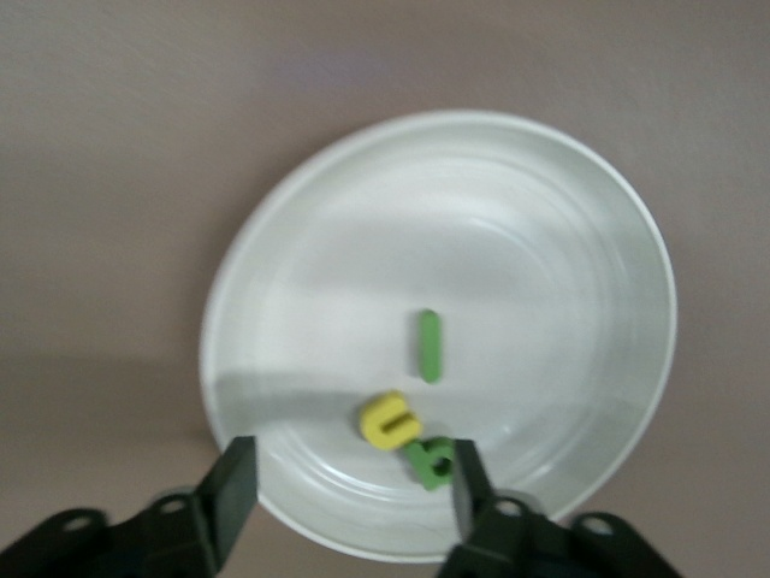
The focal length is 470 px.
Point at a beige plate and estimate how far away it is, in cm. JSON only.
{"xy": [361, 240], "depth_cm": 18.9}
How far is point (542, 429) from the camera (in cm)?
22.8
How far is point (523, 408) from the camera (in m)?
0.23
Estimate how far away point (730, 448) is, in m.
0.26
